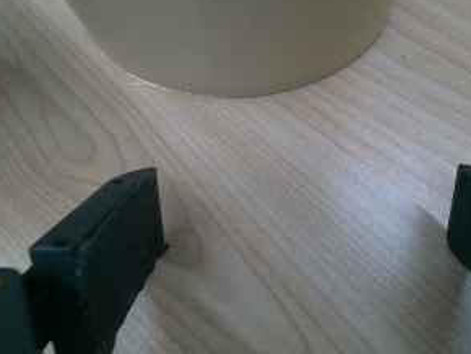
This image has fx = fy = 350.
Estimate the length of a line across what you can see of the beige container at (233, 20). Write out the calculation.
True span ≈ 10.6 cm
Edges: (88, 30), (382, 30)
Apparent span = 382 − 88 = 294 px
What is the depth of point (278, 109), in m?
0.12
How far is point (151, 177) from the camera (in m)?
0.08
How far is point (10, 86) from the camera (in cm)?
12.7
